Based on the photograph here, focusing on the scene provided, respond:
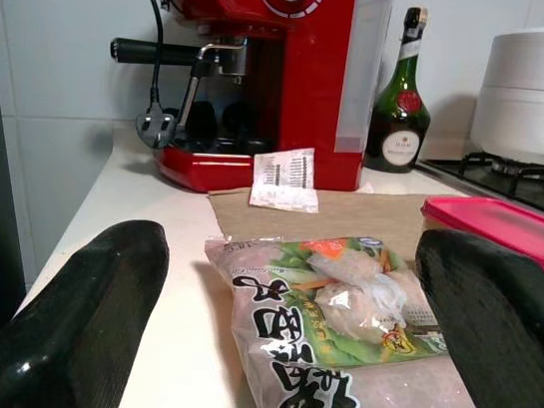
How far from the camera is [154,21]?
57.1 cm

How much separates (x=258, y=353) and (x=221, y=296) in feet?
0.270

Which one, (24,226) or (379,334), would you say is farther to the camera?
(24,226)

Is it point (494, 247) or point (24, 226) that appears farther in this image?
point (24, 226)

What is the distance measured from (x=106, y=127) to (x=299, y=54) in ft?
1.096

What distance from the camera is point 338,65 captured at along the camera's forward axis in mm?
444

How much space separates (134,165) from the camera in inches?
21.19

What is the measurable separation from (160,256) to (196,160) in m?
0.358

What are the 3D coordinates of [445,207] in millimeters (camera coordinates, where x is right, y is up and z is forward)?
(102, -2, 241)

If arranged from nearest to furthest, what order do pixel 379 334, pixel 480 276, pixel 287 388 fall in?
pixel 480 276, pixel 287 388, pixel 379 334

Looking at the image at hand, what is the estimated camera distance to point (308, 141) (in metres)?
0.465

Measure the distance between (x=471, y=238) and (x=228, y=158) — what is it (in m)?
0.378

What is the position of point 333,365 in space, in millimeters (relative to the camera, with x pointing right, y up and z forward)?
(25, -66, 166)

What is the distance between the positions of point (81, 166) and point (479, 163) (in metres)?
0.618

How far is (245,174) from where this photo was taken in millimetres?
453

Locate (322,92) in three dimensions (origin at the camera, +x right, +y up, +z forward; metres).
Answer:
(0.056, 0.123, 0.450)

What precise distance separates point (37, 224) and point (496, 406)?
0.698 metres

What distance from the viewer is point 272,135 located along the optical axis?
479mm

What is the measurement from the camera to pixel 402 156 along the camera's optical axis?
2.022ft

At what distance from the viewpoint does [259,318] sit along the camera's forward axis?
18.8 cm

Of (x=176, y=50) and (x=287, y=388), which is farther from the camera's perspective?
(x=176, y=50)

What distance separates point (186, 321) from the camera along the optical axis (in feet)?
0.729

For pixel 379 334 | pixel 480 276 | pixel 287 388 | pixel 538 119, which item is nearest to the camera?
pixel 480 276
